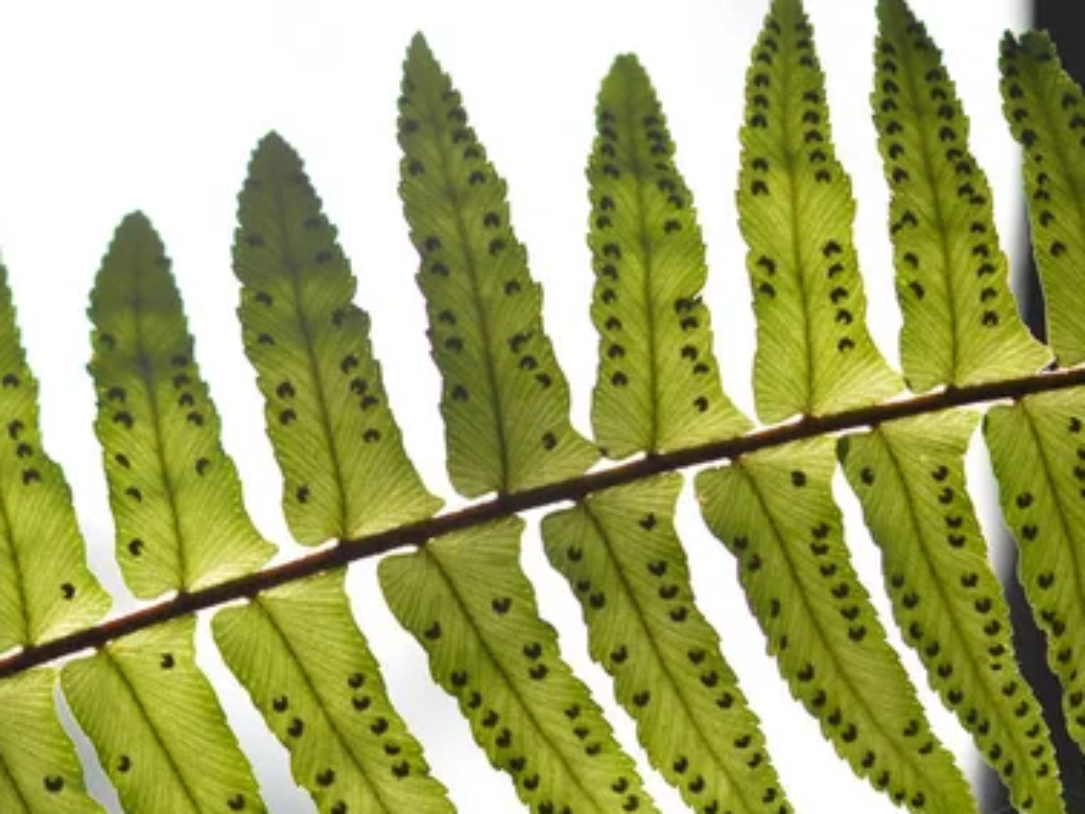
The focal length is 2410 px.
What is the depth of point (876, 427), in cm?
22.8
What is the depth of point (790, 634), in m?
0.226
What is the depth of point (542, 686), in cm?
22.3
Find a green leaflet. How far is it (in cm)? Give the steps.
Pixel: (479, 300)
Opposite edges: (415, 35), (525, 484)
Size in the image = √((525 - 415)² + (484 - 35)²) = 462 px
Actual size ≈ 4.2 cm
Distance = focal length × actual size / size in the image = 2410 × 4.2 / 462 = 21.9 cm
